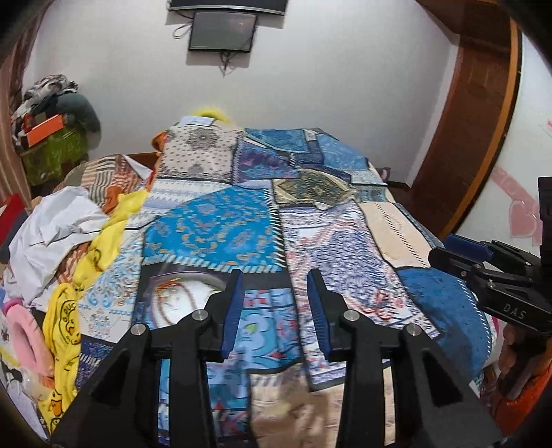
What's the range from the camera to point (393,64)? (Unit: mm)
1167 millimeters
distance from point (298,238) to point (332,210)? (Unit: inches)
4.1 inches
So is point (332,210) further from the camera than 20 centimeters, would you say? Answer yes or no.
Yes
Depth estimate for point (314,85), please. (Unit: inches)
49.8 inches
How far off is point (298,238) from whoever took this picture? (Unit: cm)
36.0 centimeters
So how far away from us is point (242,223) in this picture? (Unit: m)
0.354 meters
